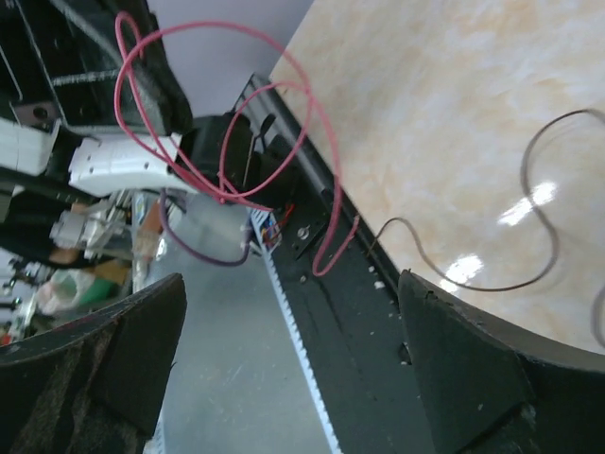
Q1. Would you say the point at (551, 359) sits under 3 centimeters away from the camera?
A1. No.

Q2. Would you say the point at (191, 405) sits under 90 centimeters away from the camera?
A2. Yes.

Q3. Would you say the point at (343, 367) sits under 10 centimeters away from the camera?
A3. No.

Q4. Would you say the point at (427, 46) sits under 26 centimeters away from the camera?
A4. No.

Q5. Would you say the point at (60, 240) sits under 40 centimeters away from the camera?
A5. No.

Q6. Would you say the point at (274, 412) sits under 80 centimeters away from the camera?
A6. Yes.

